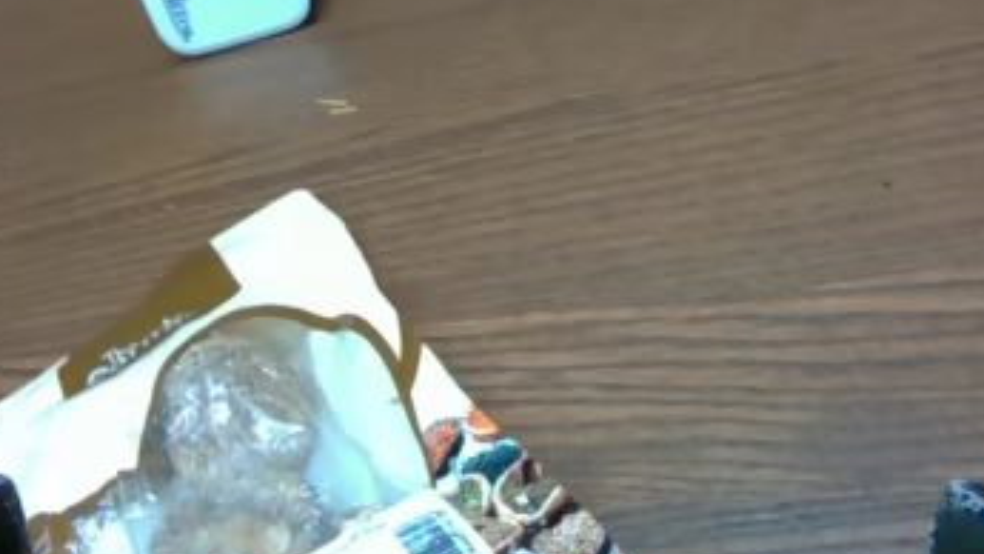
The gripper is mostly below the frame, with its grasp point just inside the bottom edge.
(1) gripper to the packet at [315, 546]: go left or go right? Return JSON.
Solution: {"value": "left"}
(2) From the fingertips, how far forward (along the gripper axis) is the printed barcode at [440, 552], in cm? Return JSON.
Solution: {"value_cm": 9.6}
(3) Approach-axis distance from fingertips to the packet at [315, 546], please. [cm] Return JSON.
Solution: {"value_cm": 10.6}
